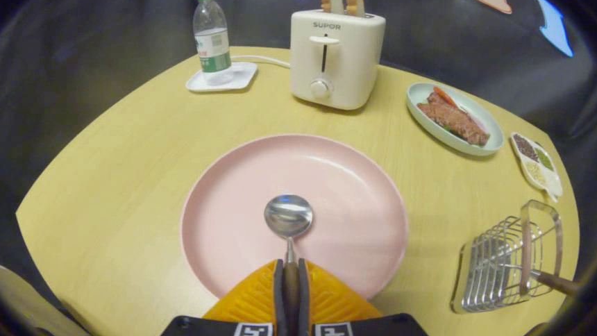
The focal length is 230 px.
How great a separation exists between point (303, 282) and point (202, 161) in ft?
0.76

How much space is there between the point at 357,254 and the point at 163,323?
0.690 feet

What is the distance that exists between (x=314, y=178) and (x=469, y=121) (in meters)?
0.28

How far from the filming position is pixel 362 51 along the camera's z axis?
26.1 centimetres

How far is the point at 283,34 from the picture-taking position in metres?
0.63

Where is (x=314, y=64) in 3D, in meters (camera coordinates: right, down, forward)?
(0.023, -0.172, 0.296)

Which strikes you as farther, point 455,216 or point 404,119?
point 404,119

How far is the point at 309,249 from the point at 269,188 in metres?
0.09

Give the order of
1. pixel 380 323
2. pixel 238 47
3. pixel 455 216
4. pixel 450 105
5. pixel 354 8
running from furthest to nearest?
1. pixel 238 47
2. pixel 450 105
3. pixel 354 8
4. pixel 455 216
5. pixel 380 323

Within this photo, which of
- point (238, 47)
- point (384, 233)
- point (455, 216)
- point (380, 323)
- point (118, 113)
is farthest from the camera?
point (238, 47)

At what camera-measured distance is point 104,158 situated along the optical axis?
28.7 centimetres

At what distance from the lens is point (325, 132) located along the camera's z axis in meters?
0.32

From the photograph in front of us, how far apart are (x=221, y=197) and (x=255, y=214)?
0.04m

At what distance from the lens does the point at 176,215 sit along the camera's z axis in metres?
0.23

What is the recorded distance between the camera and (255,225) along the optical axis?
0.21 meters

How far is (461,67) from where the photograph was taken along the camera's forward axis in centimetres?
47.5

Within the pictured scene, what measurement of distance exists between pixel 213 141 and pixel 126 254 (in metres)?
0.21

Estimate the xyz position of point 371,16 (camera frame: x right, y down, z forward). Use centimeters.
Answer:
(13.1, -30.8, 29.8)

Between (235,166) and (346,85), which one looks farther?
(346,85)

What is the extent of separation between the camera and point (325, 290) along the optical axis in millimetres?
100

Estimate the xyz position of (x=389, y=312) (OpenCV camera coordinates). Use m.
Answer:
(0.085, 0.152, 0.157)

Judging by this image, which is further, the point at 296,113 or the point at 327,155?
the point at 296,113

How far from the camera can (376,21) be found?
0.793 feet
